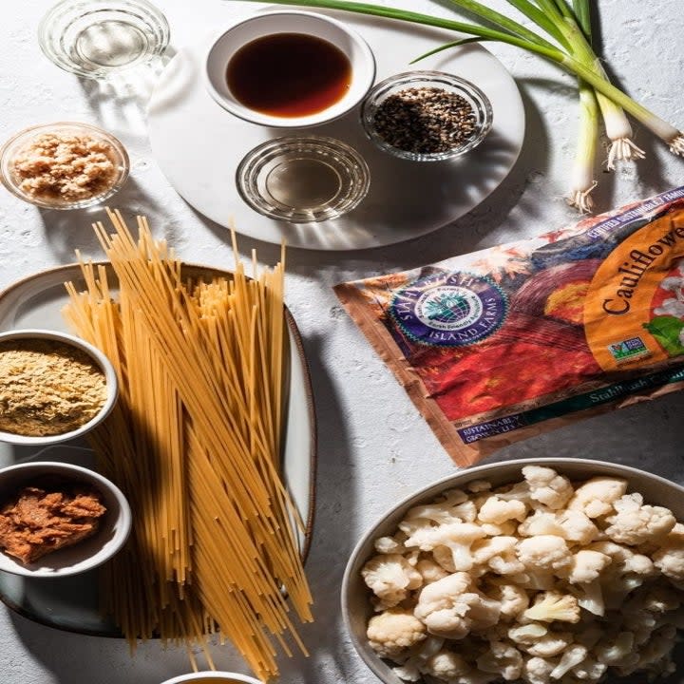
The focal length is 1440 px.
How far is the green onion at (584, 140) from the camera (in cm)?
80.6
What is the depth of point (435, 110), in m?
0.797
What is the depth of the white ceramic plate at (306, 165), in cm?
80.1
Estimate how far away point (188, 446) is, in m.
0.753
